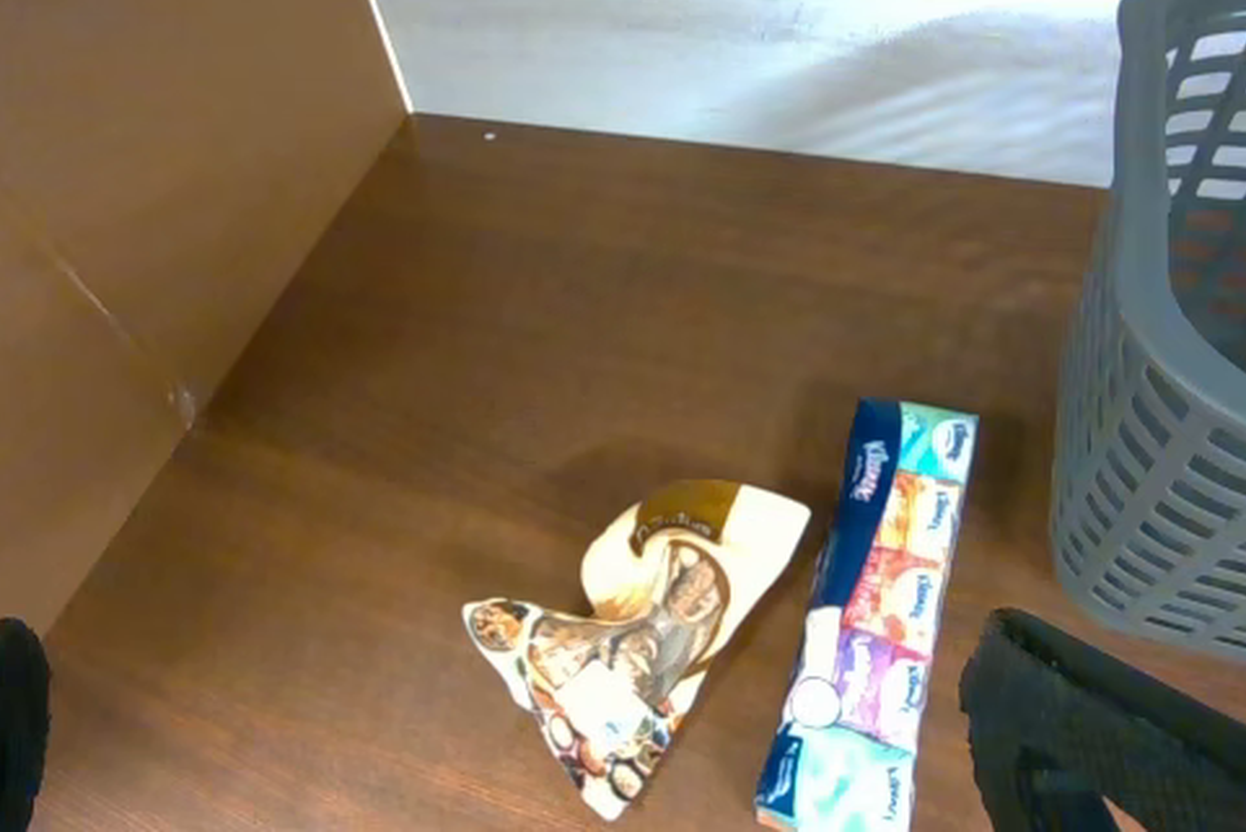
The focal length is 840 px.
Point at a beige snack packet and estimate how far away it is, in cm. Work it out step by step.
Location: (685, 561)
Edge pixels: (534, 716), (801, 528)
Span in pixels = √((801 − 534)² + (716 − 528)²) = 327 px
Actual span ≈ 19.7 cm
Distance from the camera = focal length × actual span / span in pixels = 840 × 19.7 / 327 = 50.6 cm
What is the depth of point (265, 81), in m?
0.723
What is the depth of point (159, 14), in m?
0.611
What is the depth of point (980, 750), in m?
0.092
